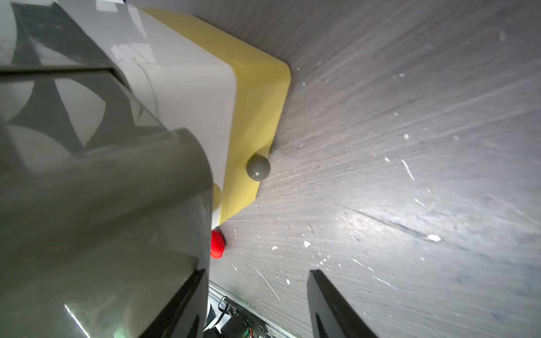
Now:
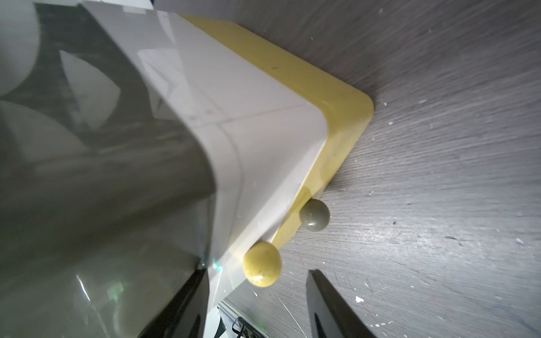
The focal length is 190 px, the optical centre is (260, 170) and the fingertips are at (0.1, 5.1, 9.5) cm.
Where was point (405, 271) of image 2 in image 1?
[330, 206]
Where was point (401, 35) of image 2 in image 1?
[299, 14]
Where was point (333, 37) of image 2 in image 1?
[259, 19]
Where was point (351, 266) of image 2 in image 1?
[297, 215]
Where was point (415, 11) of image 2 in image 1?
out of view
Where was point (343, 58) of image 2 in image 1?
[268, 36]
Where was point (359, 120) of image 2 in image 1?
[275, 81]
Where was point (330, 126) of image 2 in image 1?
[240, 78]
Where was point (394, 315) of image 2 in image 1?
[330, 249]
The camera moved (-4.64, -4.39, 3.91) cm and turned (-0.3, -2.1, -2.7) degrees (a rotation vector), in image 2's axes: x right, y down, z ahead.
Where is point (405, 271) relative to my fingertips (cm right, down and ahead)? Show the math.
Same point in image 1: (330, 206)
Lens distortion: small
Corrected for the turn = (330, 206) rotated by (0.3, 2.1, 2.7) degrees = (336, 209)
Parallax in x = 336 − 405 = -69 px
Pixels from centre = 336 − 260 = 76 px
Depth = (focal length × move right − pixels from centre × move ahead) ÷ parallax = (190 × (-4.64) − 76 × 3.91) ÷ (-69) = (-881.6 − 297.16) ÷ (-69) = -1178.76 ÷ (-69) = 17.1 cm
Right of the camera ≈ 13.1 cm
Down from the camera ≈ 8.5 cm
From the fingertips = (right, down, depth) − fingertips = (13.1, 8.5, 17.1) − (0.1, 5.1, 9.5) = (13.0, 3.4, 7.6) cm
Between the fingers? no
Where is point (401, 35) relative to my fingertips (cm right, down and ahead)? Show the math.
Same point in image 1: (299, 14)
Lens distortion: small
Corrected for the turn = (299, 14) rotated by (0.3, 2.1, 2.7) degrees = (314, 13)
Parallax in x = 314 − 401 = -87 px
Pixels from centre = 314 − 260 = 54 px
Depth = (focal length × move right − pixels from centre × move ahead) ÷ parallax = (190 × (-4.64) − 54 × 3.91) ÷ (-87) = (-881.6 − 211.14) ÷ (-87) = -1092.74 ÷ (-87) = 12.6 cm
Right of the camera ≈ 9.4 cm
Down from the camera ≈ -8.4 cm
From the fingertips = (right, down, depth) − fingertips = (9.4, -8.4, 12.6) − (0.1, 5.1, 9.5) = (9.3, -13.5, 3.1) cm
Between the fingers? no
